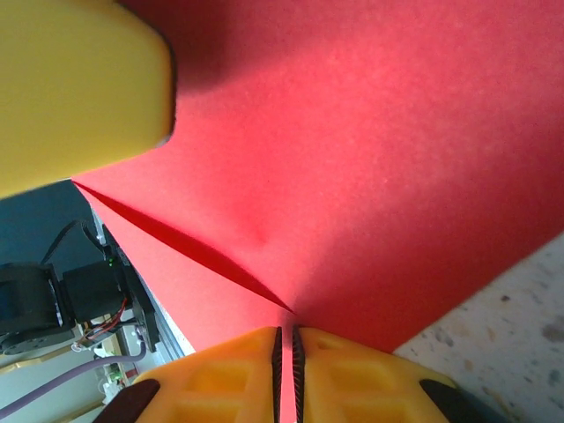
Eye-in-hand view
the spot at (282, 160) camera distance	7.6 centimeters
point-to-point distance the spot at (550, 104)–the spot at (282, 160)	4.8 centimeters
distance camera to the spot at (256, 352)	7.3 centimeters
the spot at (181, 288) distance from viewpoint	12.8 centimeters
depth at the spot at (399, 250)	6.3 centimeters
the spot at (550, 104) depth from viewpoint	4.0 centimeters
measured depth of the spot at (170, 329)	29.0 centimeters
